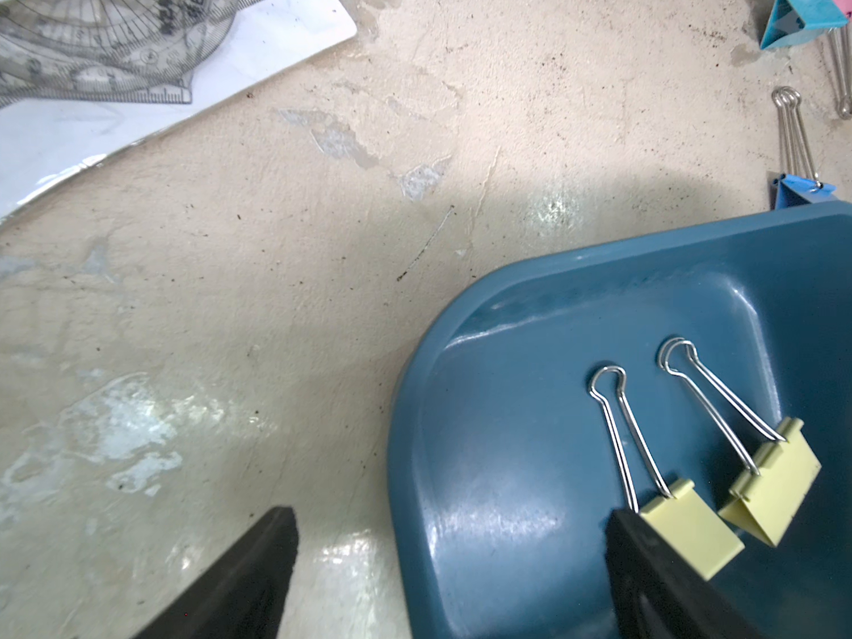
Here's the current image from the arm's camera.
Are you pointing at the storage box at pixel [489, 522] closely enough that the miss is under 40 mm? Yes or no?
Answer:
no
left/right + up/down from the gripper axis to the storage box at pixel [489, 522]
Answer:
right by 0.5 in and down by 2.0 in
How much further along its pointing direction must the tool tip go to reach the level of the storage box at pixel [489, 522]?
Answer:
1.5 in
